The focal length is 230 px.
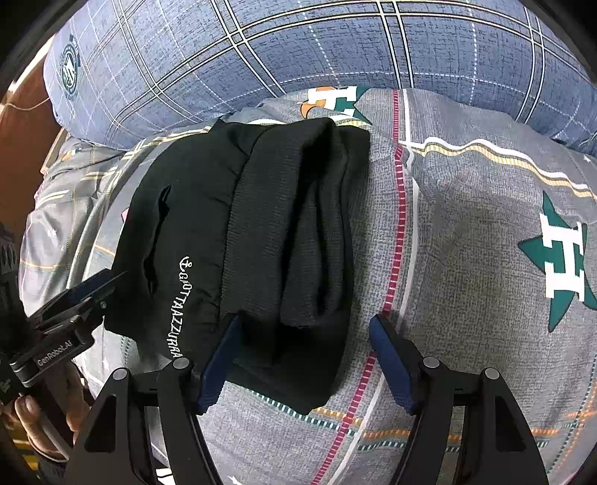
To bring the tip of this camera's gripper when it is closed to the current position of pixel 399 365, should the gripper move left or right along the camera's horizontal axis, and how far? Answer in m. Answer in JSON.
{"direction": "right", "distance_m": 0.035}

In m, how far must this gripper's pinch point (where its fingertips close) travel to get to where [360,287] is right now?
0.036

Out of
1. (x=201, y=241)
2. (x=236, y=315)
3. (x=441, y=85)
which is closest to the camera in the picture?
(x=236, y=315)

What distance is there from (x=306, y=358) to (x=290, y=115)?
0.211 meters

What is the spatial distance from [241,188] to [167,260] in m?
0.070

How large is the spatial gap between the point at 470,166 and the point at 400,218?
0.076 metres

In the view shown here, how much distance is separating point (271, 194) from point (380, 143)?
0.317 ft

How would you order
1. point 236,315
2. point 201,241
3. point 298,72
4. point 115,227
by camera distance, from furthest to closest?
point 115,227, point 298,72, point 201,241, point 236,315

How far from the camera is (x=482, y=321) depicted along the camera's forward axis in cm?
10.2

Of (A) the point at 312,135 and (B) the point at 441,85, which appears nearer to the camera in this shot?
(A) the point at 312,135

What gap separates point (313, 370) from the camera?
111 millimetres

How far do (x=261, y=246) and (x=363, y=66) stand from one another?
0.220 metres

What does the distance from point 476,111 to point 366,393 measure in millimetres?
275

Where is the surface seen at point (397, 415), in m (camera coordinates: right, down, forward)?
(0.055, 0.093, 0.103)

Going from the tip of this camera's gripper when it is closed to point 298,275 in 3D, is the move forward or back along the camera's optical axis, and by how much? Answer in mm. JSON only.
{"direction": "back", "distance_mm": 21}

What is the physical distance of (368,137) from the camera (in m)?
0.142

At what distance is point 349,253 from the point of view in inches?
4.58

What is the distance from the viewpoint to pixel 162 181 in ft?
0.496

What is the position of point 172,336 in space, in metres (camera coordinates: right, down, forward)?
(-0.081, 0.049, 0.119)

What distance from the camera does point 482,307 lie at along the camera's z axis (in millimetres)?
104

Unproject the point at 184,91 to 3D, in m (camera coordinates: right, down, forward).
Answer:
(-0.170, -0.234, 0.229)

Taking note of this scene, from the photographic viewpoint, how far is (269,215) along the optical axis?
0.365 ft

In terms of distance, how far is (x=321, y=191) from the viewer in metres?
0.117

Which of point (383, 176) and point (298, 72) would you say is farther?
point (298, 72)

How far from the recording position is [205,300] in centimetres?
11.8

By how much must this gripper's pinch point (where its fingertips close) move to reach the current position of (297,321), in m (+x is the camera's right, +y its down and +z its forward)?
(-0.004, -0.006, -0.024)

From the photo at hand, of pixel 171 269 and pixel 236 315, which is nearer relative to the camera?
pixel 236 315
